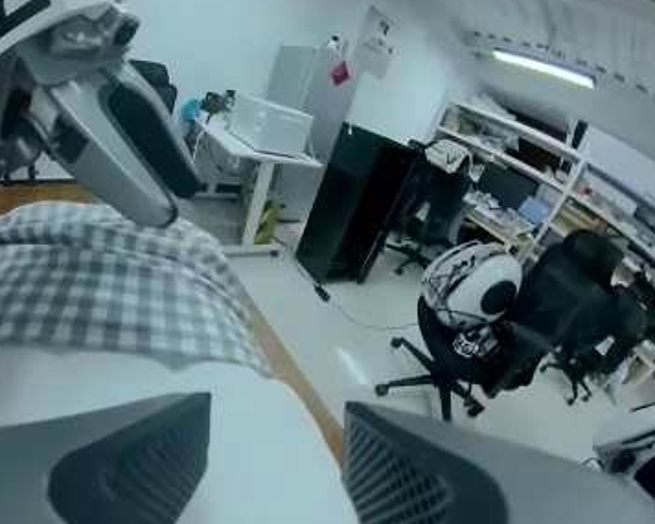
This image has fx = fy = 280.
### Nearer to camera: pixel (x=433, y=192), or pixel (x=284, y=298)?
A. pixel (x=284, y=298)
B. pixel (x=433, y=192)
A. pixel (x=284, y=298)

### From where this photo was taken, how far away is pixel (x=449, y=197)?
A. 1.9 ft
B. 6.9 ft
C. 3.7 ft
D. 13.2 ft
B. 6.9 ft

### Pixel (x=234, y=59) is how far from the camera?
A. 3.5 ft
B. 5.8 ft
B. 5.8 ft

